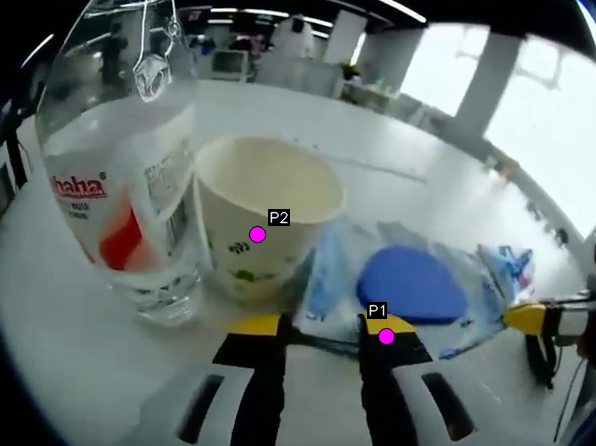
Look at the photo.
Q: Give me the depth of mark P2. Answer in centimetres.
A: about 8.1 cm
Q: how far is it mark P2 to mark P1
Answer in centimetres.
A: about 6.8 cm
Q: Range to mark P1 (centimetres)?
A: about 7.8 cm
